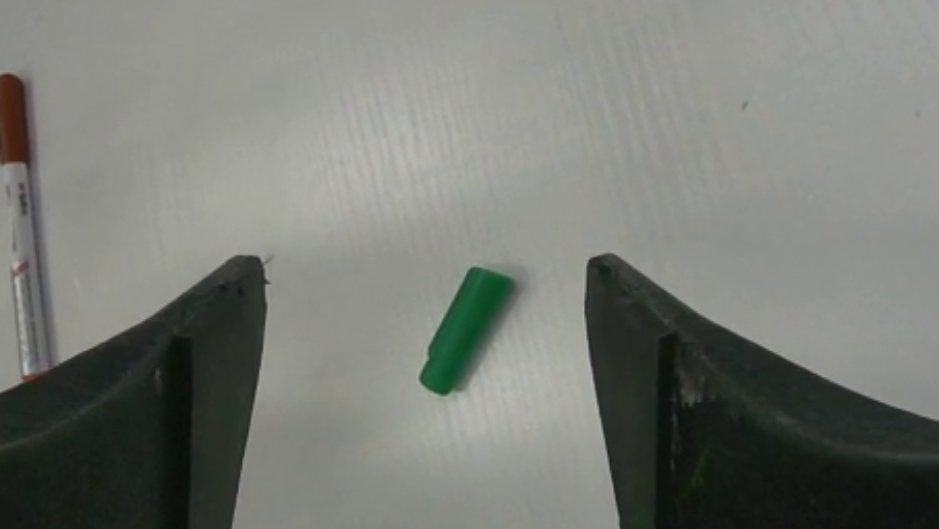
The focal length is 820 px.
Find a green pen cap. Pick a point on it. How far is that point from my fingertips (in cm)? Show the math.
Where the fingertips would meet: at (424, 274), depth: about 15.0 cm
Green pen cap: at (465, 328), depth: about 24.3 cm
Forward = object depth - fingertip depth = 24.3 - 15.0 = 9.3 cm
Right of the fingertips: about 1.1 cm
Down from the fingertips: about 2.6 cm
Total distance = sqrt(forward^2 + right^2 + down^2) = sqrt(9.3^2 + 1.1^2 + 2.6^2) = 9.7 cm
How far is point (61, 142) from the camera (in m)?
0.352
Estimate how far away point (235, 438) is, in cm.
12.5
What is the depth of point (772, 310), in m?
0.210
